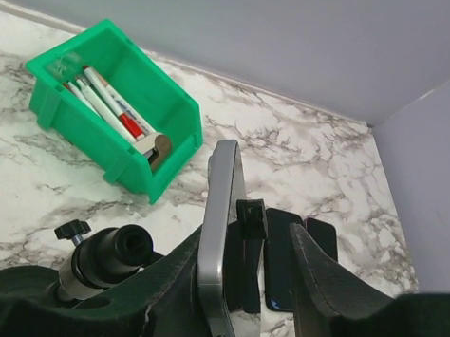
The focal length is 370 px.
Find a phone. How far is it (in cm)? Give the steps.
Position in the image: (279, 247)
Opposite edges: (279, 310), (284, 211)
Size in the image = √((284 - 279)² + (310 - 211)²) = 99 px
Real size ≈ 14.9 cm
Distance = focal length · real size / size in the image = 370 · 14.9 / 99 = 55.7 cm
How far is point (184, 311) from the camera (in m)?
0.087
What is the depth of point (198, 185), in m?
0.512
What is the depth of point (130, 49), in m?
0.432
